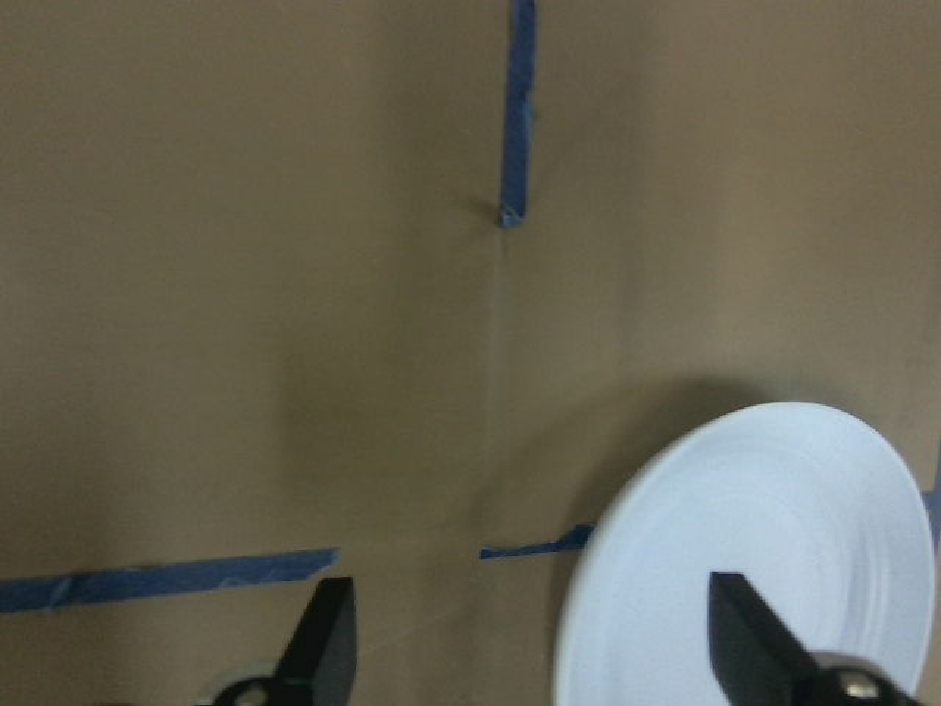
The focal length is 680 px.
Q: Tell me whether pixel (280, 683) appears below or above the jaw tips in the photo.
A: below
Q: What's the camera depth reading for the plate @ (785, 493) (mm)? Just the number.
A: 310
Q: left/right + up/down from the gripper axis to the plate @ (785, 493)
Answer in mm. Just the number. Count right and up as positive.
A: 128, -22
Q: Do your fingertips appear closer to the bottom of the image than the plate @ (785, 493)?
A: yes
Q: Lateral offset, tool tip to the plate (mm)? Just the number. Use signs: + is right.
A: 128
